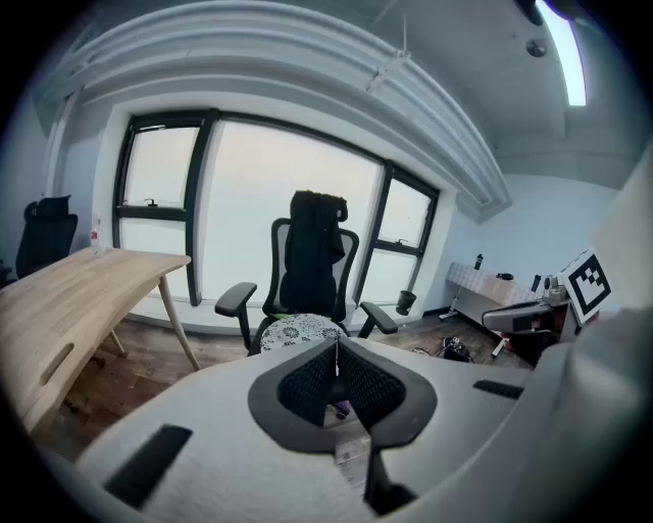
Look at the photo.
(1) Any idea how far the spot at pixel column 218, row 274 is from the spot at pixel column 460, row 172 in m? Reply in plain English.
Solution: I get 2.79 m.
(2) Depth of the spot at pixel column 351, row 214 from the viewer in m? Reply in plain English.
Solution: It's roughly 1.48 m from the lens.
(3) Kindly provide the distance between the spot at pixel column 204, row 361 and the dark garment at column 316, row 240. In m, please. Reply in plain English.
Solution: Close to 1.13 m.
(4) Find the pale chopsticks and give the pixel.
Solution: No pale chopsticks in view, so I can't say.
